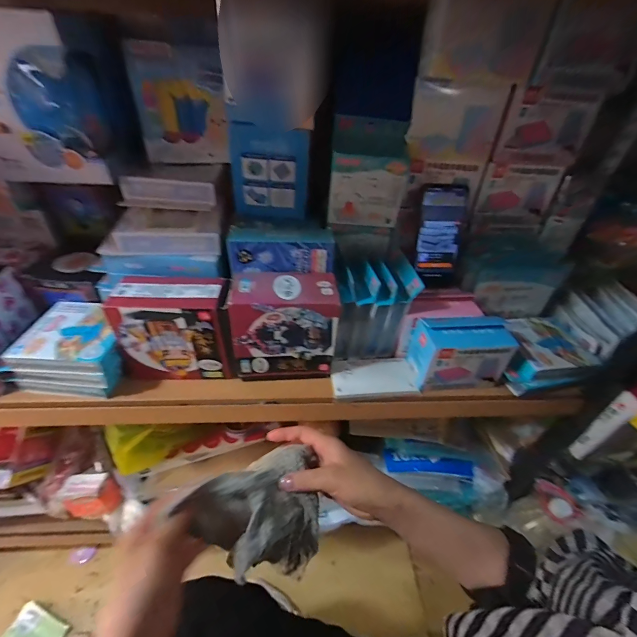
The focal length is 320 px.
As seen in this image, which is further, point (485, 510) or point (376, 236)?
point (485, 510)

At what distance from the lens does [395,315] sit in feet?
1.635

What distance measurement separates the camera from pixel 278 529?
34.1 cm

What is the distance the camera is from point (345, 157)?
1.387 feet

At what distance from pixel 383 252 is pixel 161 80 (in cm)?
41.5

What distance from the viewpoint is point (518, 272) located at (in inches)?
22.50

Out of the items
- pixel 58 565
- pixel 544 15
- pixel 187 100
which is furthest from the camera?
pixel 58 565

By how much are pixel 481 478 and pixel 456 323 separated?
0.394 metres

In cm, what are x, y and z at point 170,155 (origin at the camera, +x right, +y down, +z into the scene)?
(-24.2, -26.7, 53.1)

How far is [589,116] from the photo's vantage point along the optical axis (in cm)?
44.7

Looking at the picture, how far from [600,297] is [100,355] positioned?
0.808 meters

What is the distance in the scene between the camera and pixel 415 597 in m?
0.765

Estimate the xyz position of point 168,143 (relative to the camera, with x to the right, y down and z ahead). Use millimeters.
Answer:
(-240, -281, 520)

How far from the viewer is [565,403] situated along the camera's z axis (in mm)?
524

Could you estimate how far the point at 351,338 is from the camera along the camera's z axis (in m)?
0.529

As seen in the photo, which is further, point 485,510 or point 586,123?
point 485,510

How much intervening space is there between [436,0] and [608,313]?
53.4 cm

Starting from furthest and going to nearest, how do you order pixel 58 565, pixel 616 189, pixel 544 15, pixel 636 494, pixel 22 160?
pixel 636 494 > pixel 58 565 > pixel 616 189 > pixel 22 160 > pixel 544 15

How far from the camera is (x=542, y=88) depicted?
1.362 ft

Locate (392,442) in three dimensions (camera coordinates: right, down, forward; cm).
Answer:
(15.7, 26.1, 68.4)

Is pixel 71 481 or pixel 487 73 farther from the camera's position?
pixel 71 481

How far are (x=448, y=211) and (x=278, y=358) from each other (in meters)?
0.349

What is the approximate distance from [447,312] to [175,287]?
41.4 cm
